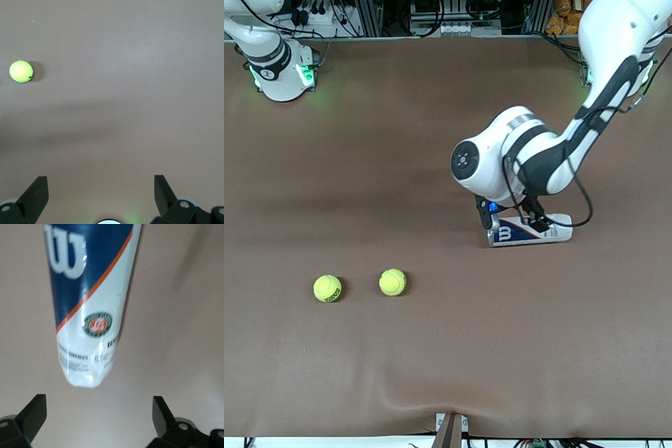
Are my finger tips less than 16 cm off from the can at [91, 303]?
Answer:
Yep.
